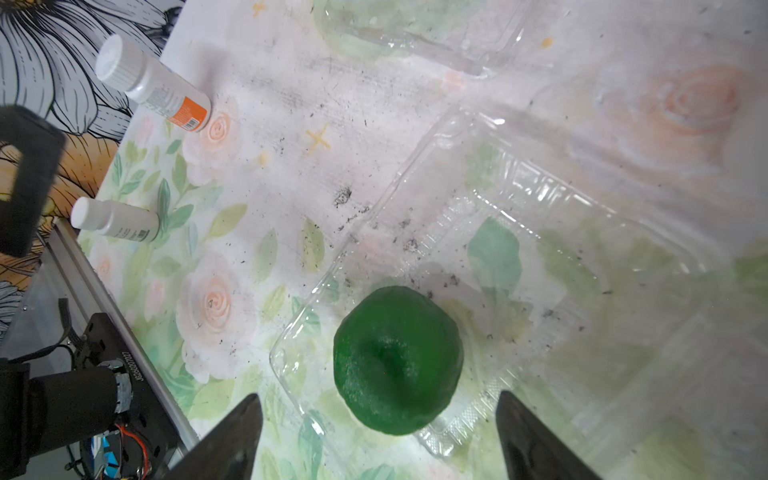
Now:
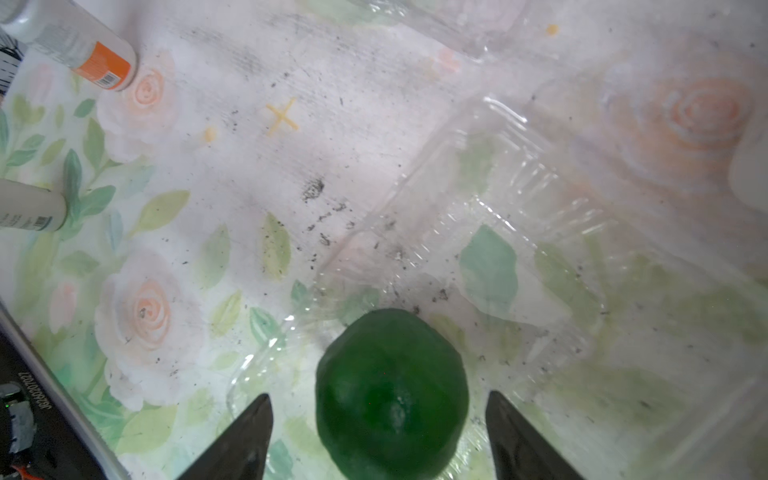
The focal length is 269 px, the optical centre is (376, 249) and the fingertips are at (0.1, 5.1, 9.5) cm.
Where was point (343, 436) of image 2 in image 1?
[356, 387]
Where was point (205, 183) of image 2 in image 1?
[258, 197]
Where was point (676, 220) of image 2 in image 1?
[675, 202]
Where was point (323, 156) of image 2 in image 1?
[351, 168]
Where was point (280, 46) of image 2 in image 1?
[317, 83]
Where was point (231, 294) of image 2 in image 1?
[277, 286]
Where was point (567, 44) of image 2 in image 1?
[561, 53]
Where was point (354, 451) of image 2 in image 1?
[368, 394]
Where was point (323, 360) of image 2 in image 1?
[338, 331]
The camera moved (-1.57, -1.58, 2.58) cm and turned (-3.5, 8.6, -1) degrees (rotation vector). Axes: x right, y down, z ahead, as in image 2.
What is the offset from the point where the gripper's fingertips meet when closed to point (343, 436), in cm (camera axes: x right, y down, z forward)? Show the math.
Same point in image 1: (356, 387)
Lens distortion: small
With the camera's turn undone = (356, 387) rotated by (3.5, -8.6, 1) degrees = (314, 369)
Shift in y = 369 - 436 = -67 px
Pixels from centre = 369 - 249 = 120 px
Depth = (focal length * move down - pixels from centre * move ahead) / shift = (269 * (-1.58) - 120 * 2.58) / (-67) = (-425.02 - 309.6) / (-67) = -734.62 / (-67) = 11.0 cm
Right of the camera ~ -1.4 cm
Down from the camera ~ 7.1 cm
From the fingertips = (right, down, depth) - fingertips = (-1.4, 7.1, 11.0) - (0.1, 5.1, 9.5) = (-1.5, 2.0, 1.5) cm
Is that point where the fingertips would close? no
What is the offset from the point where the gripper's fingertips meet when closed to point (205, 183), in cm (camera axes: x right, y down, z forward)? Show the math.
Same point in image 1: (258, 197)
Lens distortion: small
With the camera's turn undone = (258, 197) rotated by (3.5, -8.6, 1) degrees = (205, 172)
Shift in y = 172 - 183 = -11 px
Pixels from centre = 172 - 249 = -77 px
Depth = (focal length * move down - pixels from centre * move ahead) / shift = (269 * (-1.58) - (-77) * 2.58) / (-11) = (-425.02 - (-198.66)) / (-11) = -226.36 / (-11) = 20.6 cm
Right of the camera ~ -13.2 cm
Down from the camera ~ -4.8 cm
From the fingertips = (right, down, depth) - fingertips = (-13.2, -4.8, 20.6) - (0.1, 5.1, 9.5) = (-13.3, -9.9, 11.1) cm
Is that point where the fingertips would close? no
